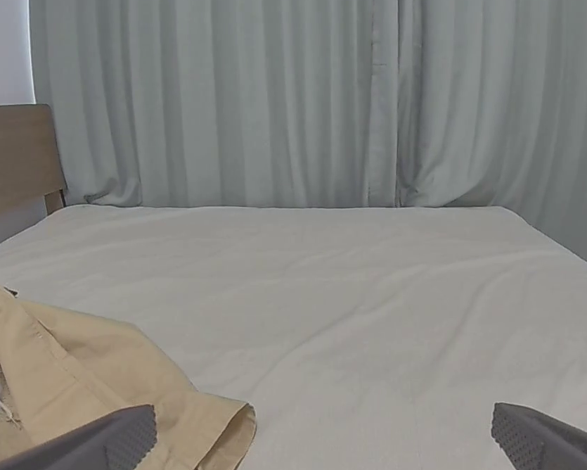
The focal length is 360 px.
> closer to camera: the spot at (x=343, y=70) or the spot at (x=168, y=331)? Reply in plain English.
From the camera's viewpoint, the closer of the spot at (x=343, y=70) and the spot at (x=168, y=331) is the spot at (x=168, y=331).
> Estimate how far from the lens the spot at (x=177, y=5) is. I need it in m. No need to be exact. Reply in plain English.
The spot at (x=177, y=5) has a depth from the camera of 1.2 meters.
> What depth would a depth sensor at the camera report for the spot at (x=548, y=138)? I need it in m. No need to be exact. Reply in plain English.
The spot at (x=548, y=138) lies at roughly 1.2 meters from the camera.
